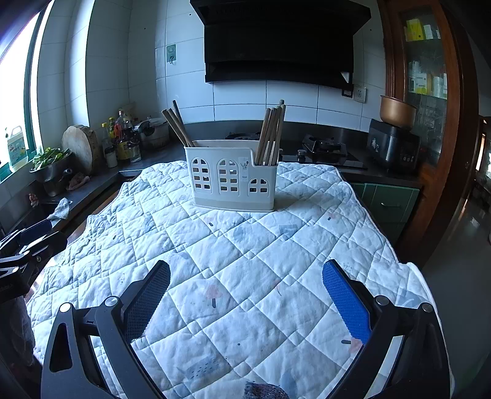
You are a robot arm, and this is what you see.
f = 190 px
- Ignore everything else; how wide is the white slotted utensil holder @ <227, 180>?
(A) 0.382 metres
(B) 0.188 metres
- (B) 0.188 metres
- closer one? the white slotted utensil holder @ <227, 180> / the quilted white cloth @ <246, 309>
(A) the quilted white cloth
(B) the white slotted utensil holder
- (A) the quilted white cloth
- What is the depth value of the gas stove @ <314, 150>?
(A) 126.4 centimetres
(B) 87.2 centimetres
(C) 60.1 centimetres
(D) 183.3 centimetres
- (B) 87.2 centimetres
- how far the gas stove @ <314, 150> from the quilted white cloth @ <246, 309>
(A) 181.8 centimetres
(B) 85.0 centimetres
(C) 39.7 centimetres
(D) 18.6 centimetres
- (B) 85.0 centimetres
